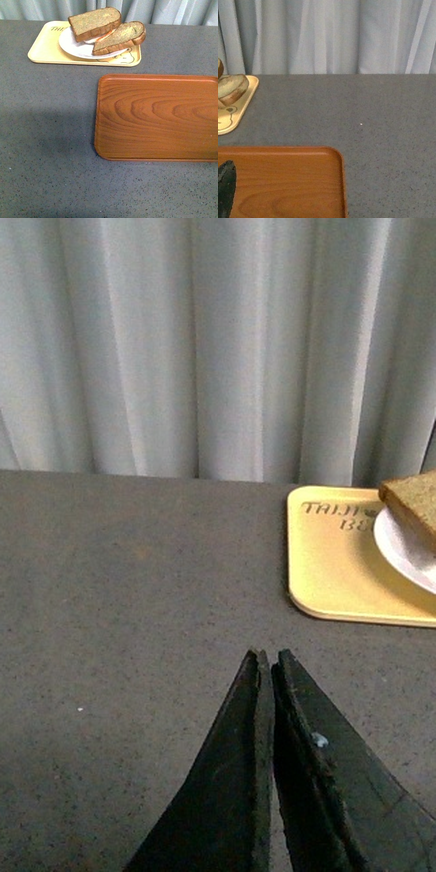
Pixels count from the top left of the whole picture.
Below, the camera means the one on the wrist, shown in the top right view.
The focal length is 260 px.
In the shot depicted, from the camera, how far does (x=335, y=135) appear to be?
489mm

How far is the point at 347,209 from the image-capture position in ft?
1.140

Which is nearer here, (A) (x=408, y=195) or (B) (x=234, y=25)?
(A) (x=408, y=195)

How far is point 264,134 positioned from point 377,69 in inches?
13.54

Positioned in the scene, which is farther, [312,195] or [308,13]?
[308,13]

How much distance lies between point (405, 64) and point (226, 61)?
465 mm

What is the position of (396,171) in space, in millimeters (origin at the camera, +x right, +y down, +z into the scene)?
(108, 99, 413)

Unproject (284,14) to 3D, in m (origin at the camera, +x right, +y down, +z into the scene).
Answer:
(-0.099, -0.223, 0.621)

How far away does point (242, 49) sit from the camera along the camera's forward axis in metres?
0.680

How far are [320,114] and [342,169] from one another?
0.555 feet

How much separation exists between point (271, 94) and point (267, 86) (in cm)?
4.5

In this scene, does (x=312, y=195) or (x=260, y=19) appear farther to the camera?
(x=260, y=19)

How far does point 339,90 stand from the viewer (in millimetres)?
632

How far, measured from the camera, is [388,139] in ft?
1.568

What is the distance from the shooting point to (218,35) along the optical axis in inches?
25.34

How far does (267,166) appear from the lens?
1.374 feet

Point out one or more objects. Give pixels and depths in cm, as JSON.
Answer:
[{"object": "wood tray", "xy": [277, 193], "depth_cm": 37.4}]

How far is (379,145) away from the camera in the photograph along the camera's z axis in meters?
0.464
